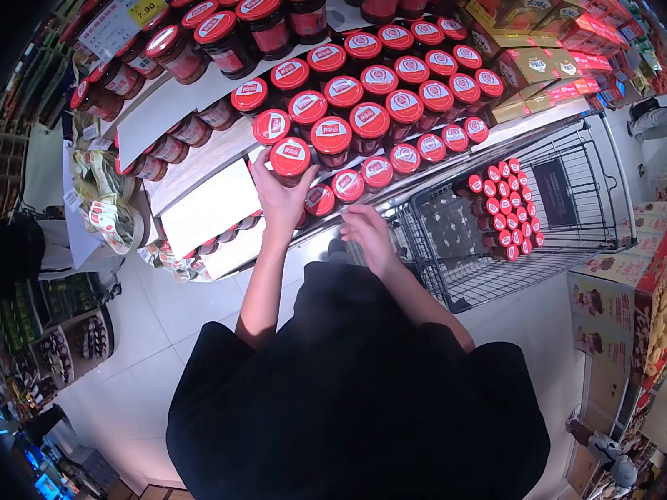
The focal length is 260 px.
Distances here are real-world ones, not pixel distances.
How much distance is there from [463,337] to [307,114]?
456 millimetres

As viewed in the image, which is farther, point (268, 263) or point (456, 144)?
point (456, 144)

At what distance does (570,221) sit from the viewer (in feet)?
2.151

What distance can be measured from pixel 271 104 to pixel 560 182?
38.63 inches

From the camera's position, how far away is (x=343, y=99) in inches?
14.77

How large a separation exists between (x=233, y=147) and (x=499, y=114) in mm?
595

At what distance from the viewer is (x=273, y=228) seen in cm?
41.7

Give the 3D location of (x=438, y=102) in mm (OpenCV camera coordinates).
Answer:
(172, -255, 360)

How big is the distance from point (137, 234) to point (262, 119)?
0.387 meters

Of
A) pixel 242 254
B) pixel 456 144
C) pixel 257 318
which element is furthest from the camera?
pixel 242 254

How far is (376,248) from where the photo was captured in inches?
16.78

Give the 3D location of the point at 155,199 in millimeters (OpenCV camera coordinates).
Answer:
(-433, -125, 506)

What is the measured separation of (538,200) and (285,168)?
99.6cm

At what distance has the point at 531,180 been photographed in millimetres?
784

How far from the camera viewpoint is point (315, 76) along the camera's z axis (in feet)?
1.265

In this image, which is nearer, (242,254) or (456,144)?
(456,144)

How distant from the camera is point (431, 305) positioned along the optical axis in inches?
15.84

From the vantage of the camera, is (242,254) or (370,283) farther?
(242,254)

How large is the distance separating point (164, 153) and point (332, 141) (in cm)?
35.2

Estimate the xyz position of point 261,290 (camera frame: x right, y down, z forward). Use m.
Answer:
(-0.122, 0.067, 0.422)

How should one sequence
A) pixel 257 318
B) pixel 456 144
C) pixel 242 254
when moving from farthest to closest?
pixel 242 254 → pixel 456 144 → pixel 257 318

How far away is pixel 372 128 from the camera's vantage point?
1.236ft

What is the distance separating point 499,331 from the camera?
148.4 centimetres
